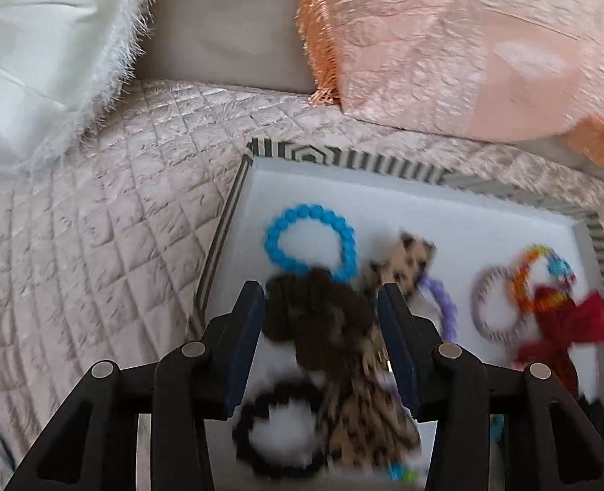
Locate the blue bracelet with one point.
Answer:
(310, 248)

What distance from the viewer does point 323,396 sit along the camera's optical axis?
0.162 meters

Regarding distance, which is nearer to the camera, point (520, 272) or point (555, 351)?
point (555, 351)

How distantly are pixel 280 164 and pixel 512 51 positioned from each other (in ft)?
0.778

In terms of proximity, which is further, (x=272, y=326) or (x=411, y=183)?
(x=411, y=183)

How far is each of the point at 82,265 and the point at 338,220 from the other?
0.668 ft

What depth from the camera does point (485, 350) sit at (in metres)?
0.183

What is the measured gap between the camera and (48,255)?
20.5cm

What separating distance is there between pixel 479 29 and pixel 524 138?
126 mm

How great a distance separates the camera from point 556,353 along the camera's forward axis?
162 millimetres

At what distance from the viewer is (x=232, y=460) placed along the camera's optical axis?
0.495ft

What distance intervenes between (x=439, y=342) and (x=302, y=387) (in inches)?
4.16

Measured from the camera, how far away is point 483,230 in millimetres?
227

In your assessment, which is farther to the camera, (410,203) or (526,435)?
(410,203)

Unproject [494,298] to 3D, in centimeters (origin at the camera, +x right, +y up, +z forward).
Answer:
(14.1, -4.2, 20.1)

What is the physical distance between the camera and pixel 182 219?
231 mm

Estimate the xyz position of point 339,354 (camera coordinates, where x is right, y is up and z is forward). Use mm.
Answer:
(19, -58, 160)

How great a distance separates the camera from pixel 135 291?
7.94 inches
